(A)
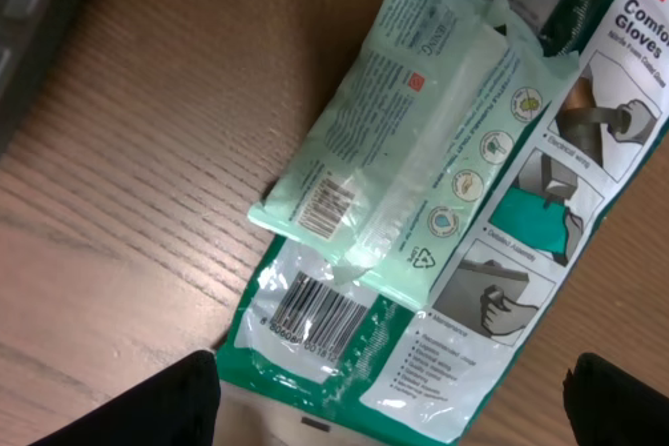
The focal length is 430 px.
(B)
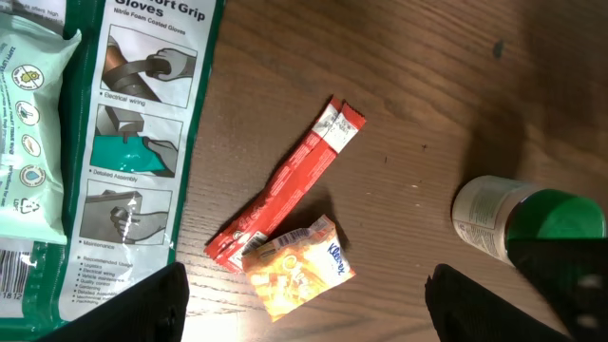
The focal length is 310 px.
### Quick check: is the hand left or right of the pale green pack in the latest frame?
Right.

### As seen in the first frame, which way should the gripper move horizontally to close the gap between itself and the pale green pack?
Right.

